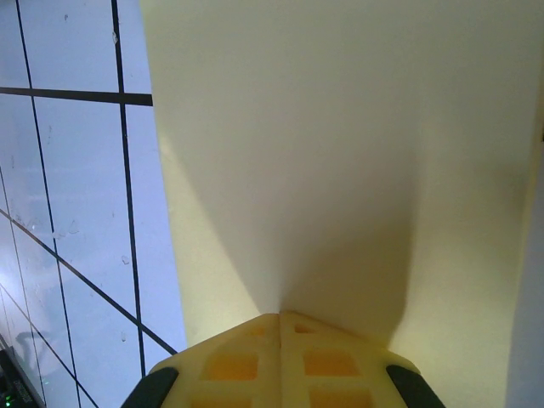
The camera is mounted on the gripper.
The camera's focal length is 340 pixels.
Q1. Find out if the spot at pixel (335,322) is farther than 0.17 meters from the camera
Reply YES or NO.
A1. NO

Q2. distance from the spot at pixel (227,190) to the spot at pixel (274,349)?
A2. I'd say 0.046 meters.

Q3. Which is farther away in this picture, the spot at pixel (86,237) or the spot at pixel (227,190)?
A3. The spot at pixel (86,237) is farther.

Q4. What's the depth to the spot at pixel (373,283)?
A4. About 0.074 meters from the camera.

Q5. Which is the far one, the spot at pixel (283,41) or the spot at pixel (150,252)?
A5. The more distant is the spot at pixel (150,252).

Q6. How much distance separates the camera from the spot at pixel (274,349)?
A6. About 0.070 meters from the camera.

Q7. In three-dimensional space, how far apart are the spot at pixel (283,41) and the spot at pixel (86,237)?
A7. Close to 0.152 meters.

